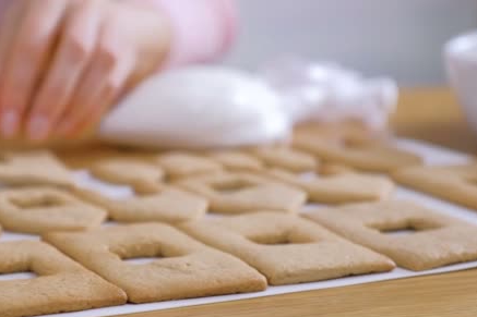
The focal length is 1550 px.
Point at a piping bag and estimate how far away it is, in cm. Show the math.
Position in the image: (243, 104)
Edges: (102, 123), (396, 88)
Span in pixels = √((396 - 102)² + (123 - 88)²) = 296 px
Actual span ≈ 20.0 cm
Depth = focal length × actual span / span in pixels = 1550 × 20.0 / 296 = 104.7 cm
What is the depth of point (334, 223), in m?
0.834
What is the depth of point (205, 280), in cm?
74.4
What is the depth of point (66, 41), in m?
0.993
